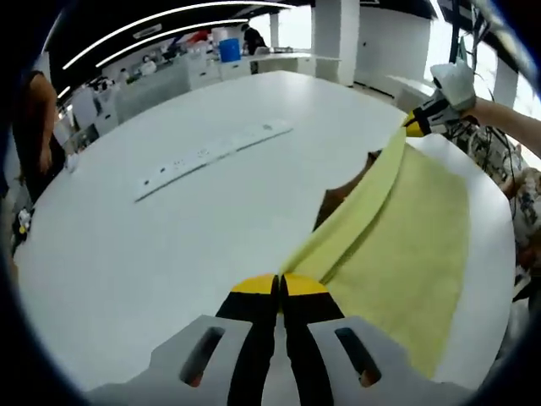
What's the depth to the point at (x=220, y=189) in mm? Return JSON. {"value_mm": 211}
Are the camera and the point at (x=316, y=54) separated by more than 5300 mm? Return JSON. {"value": false}
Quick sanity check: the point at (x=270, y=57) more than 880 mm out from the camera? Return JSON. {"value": true}
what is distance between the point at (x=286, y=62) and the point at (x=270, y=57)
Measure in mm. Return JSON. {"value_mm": 321}
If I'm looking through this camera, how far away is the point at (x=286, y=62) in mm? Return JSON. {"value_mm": 2288}
